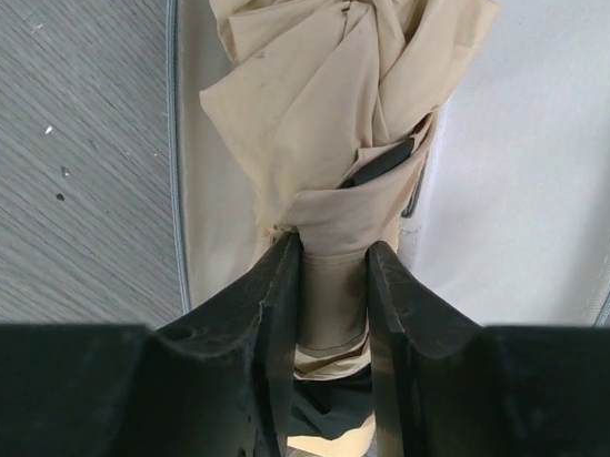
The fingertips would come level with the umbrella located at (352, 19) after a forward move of 2.6cm.
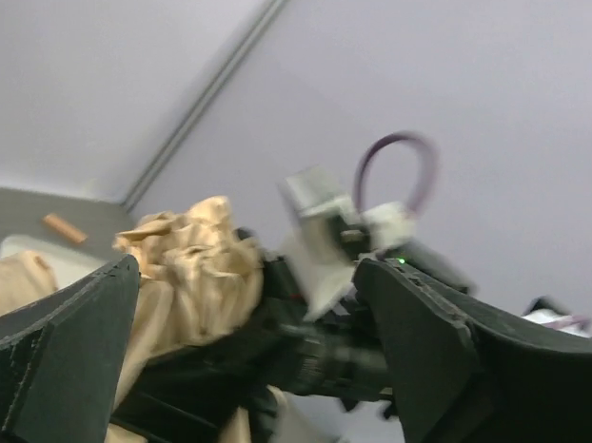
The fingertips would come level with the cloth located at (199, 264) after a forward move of 2.4cm.
